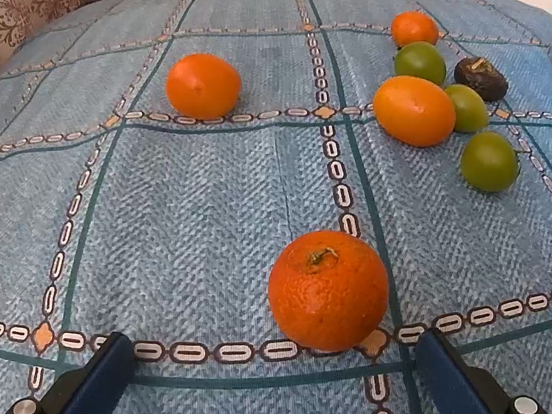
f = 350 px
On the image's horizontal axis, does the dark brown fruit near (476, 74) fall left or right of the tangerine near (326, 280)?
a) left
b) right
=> b) right
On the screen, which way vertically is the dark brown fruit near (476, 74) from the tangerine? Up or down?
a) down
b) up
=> b) up
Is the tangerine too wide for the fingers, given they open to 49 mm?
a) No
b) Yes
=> a) No
